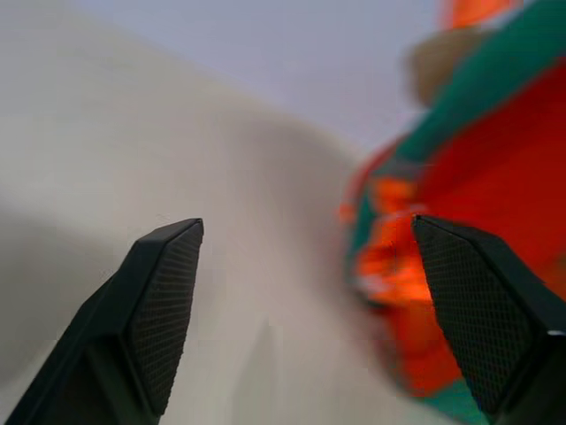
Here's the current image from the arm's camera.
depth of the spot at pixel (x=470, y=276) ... 7.5 centimetres
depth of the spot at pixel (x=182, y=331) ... 8.7 centimetres
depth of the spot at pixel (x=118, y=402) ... 6.1 centimetres
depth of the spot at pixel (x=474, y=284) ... 7.4 centimetres
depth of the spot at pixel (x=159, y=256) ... 7.2 centimetres
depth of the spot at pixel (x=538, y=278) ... 6.6 centimetres
